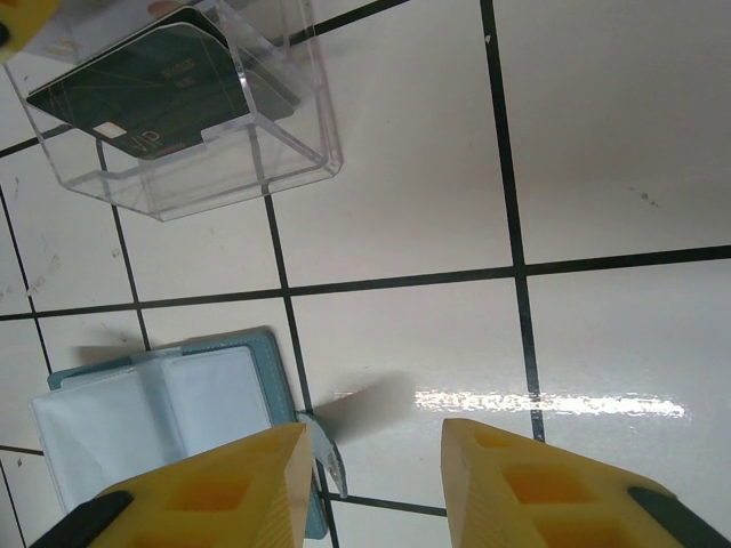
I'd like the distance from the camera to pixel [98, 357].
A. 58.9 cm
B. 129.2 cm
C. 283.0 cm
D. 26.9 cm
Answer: D
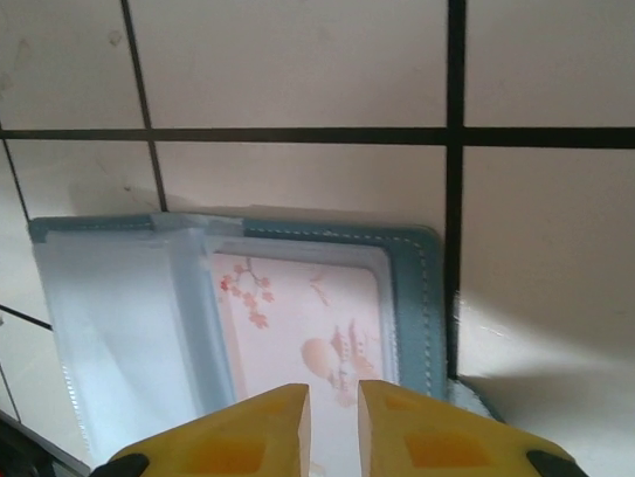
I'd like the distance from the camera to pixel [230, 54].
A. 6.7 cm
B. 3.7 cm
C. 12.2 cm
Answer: C
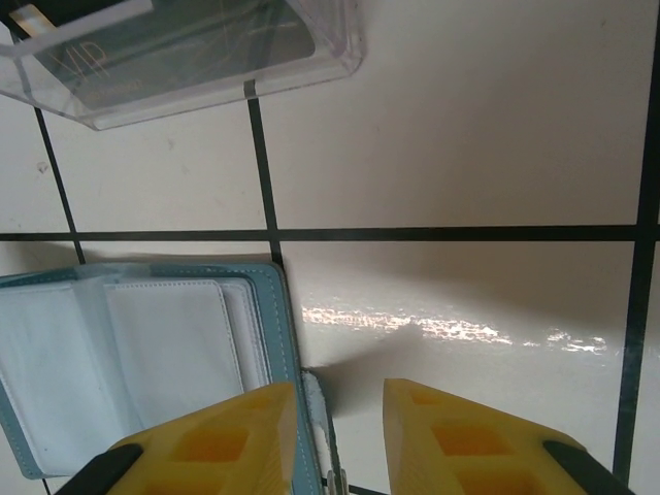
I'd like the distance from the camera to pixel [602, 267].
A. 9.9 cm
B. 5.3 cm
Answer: A
